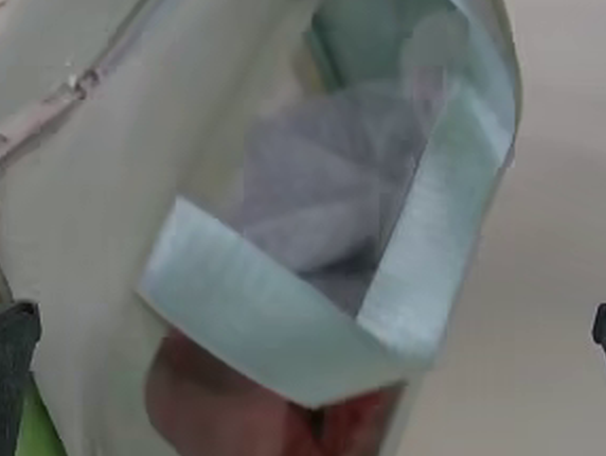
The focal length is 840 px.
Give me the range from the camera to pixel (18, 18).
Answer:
0.185 m
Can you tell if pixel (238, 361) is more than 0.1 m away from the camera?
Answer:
yes
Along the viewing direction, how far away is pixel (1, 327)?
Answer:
0.090 m
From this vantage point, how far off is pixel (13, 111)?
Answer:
0.166 m
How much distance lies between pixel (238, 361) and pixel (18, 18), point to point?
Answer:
0.092 m
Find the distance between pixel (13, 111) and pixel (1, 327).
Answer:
0.088 m
